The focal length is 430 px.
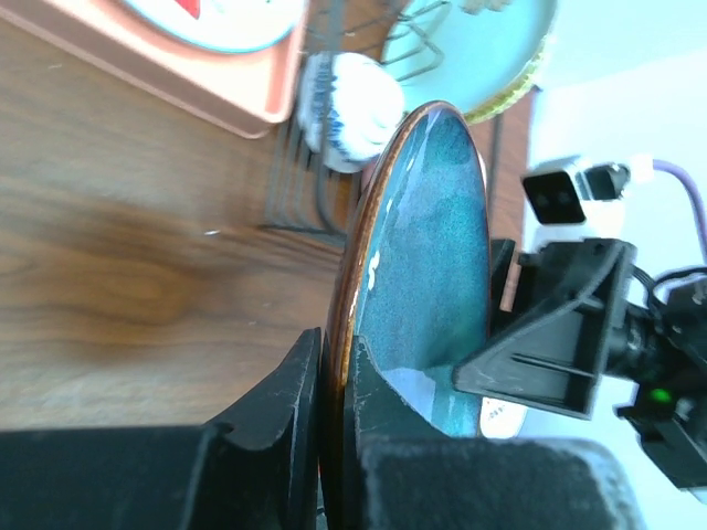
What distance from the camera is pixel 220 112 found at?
0.35m

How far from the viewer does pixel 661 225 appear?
74.7 cm

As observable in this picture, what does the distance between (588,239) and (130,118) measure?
322 mm

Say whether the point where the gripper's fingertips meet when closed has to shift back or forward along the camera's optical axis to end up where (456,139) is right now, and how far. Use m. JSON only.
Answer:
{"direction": "forward", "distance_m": 0.062}

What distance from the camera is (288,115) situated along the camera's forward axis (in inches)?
16.27

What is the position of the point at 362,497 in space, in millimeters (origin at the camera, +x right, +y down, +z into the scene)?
(0, 16, 30)

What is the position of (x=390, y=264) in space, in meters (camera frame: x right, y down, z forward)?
(0.012, -0.002, 0.181)

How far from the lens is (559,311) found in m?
0.23

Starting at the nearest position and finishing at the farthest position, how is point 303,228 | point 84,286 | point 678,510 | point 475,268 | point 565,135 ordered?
point 475,268
point 84,286
point 303,228
point 678,510
point 565,135

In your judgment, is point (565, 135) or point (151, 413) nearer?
point (151, 413)

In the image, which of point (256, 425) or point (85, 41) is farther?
point (85, 41)

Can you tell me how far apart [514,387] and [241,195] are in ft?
0.89

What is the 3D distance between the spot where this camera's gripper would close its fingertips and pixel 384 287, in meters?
0.04

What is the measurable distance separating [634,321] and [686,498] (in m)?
0.59

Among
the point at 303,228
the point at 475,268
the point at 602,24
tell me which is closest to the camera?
the point at 475,268

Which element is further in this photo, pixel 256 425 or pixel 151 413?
pixel 151 413

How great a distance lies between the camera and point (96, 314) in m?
0.29

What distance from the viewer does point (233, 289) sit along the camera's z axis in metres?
0.37

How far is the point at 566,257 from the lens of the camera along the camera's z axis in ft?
0.86

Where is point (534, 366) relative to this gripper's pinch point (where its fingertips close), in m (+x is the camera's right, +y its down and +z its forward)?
(0.104, 0.030, 0.089)

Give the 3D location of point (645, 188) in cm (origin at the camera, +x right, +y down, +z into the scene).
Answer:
(51.7, -14.6, 77.3)

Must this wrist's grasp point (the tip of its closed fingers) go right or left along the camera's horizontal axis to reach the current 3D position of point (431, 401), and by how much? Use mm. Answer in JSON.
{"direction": "right", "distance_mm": 46}

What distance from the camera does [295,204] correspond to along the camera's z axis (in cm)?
42.2

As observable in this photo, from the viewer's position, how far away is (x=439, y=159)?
20.5cm

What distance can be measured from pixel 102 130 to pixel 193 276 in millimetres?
123

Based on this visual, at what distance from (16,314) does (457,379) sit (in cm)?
26.9

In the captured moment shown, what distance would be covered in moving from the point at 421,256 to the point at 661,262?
72.3 centimetres
